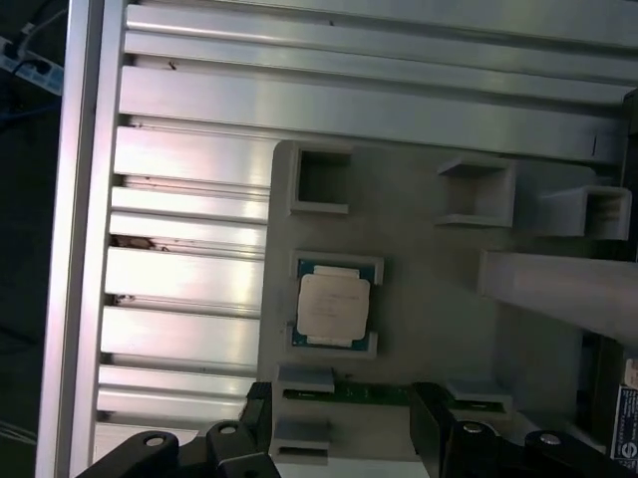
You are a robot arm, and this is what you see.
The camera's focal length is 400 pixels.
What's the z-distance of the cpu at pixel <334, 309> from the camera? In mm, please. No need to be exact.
244
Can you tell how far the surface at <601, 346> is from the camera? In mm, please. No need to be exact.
257
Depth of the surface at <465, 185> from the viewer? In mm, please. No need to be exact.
256
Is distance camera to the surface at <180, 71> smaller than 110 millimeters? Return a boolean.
False
